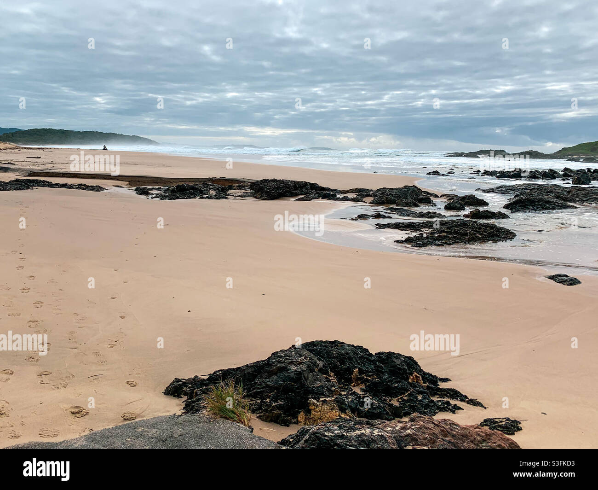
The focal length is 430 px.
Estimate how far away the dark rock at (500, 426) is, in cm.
320.9
